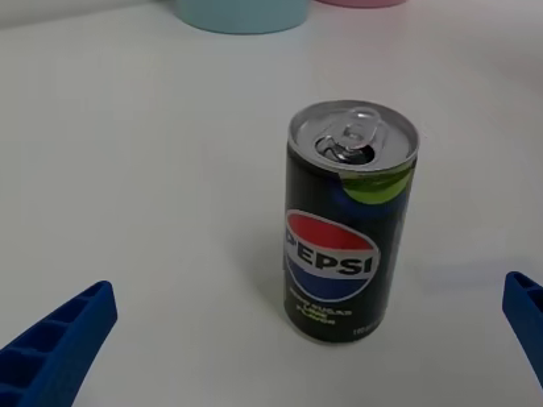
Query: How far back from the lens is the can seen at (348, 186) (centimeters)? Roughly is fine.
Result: 19 centimeters
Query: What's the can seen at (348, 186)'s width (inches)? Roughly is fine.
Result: 2 inches
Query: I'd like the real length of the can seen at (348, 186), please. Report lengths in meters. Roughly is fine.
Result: 0.11 meters
